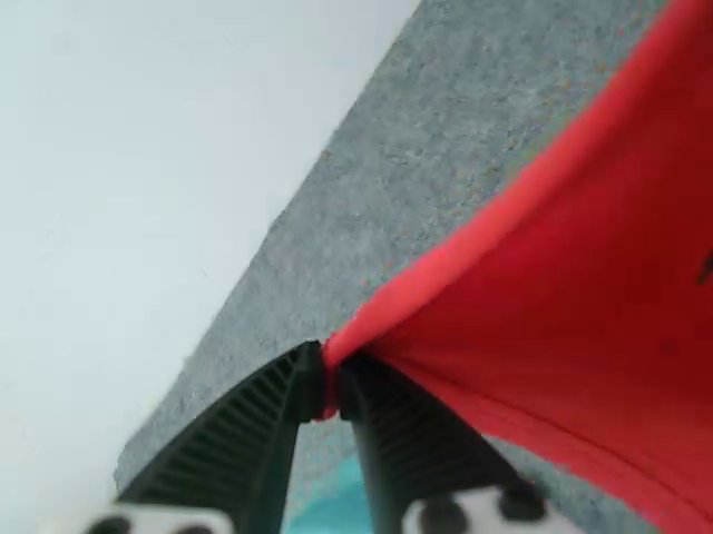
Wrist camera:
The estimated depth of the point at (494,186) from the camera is 340 mm.
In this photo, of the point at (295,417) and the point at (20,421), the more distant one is the point at (20,421).
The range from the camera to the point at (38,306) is 466 mm.
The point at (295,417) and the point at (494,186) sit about 266 mm from each other.
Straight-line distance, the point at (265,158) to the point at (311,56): 99 mm.
